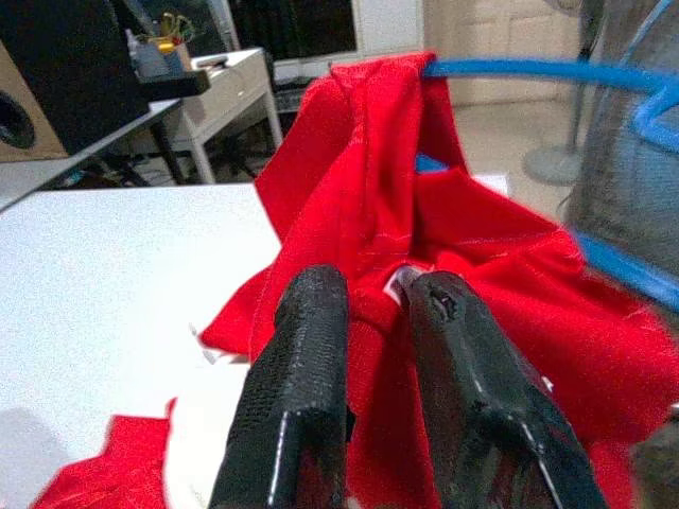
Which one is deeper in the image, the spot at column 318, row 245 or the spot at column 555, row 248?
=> the spot at column 318, row 245
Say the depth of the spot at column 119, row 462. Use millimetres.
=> 250 mm
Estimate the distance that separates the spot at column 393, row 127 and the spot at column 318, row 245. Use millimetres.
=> 48 mm
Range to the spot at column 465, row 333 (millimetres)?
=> 69 mm
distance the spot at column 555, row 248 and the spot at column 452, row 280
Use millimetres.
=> 41 mm
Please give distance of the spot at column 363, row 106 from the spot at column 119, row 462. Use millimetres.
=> 242 mm
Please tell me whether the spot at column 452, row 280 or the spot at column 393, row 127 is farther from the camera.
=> the spot at column 393, row 127
